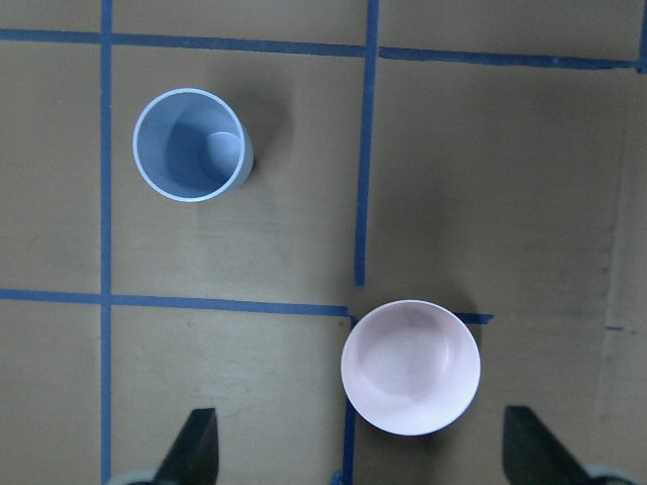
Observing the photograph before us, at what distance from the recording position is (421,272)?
1.442ft

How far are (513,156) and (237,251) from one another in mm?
270

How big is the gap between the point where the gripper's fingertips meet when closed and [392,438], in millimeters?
330

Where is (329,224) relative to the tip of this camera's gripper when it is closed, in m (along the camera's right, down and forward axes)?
(-0.011, -0.074, 0.276)

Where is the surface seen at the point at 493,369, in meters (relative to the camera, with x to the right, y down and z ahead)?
(0.159, 0.122, 0.448)

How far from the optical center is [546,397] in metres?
0.450

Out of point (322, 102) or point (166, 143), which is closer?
point (166, 143)

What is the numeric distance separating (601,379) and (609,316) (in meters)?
0.062

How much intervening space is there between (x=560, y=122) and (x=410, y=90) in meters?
0.139

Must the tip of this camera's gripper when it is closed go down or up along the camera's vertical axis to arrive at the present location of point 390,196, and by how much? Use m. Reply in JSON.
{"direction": "up", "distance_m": 0.100}

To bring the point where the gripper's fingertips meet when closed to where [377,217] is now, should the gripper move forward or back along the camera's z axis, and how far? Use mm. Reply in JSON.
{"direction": "forward", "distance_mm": 275}

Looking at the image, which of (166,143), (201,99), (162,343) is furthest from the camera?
(162,343)

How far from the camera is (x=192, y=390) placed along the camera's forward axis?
45.5 centimetres

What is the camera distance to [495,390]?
0.451m

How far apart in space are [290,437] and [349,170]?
26.5 centimetres

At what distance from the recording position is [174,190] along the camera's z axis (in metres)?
0.352

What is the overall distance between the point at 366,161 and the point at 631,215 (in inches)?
9.85

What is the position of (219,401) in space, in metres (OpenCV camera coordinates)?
(-0.105, 0.156, 0.456)

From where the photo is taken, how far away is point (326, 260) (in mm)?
440

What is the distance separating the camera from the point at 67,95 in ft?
1.401

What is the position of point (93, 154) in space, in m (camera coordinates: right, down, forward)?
(-0.217, -0.081, 0.433)

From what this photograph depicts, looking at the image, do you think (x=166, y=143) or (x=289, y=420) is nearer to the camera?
(x=166, y=143)

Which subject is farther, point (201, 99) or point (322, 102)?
point (322, 102)

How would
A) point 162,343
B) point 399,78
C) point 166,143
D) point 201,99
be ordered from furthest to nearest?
point 162,343
point 399,78
point 166,143
point 201,99

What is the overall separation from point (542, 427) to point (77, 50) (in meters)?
0.468

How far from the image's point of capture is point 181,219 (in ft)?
1.439

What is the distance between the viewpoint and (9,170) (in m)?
0.435
